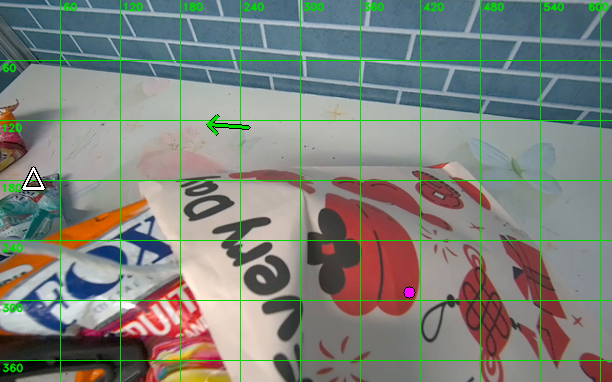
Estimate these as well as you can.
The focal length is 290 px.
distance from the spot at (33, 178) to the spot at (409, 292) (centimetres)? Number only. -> 54.3
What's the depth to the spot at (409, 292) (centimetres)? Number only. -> 13.1
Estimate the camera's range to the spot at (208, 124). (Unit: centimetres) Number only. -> 46.8
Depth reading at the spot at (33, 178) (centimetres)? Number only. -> 42.3
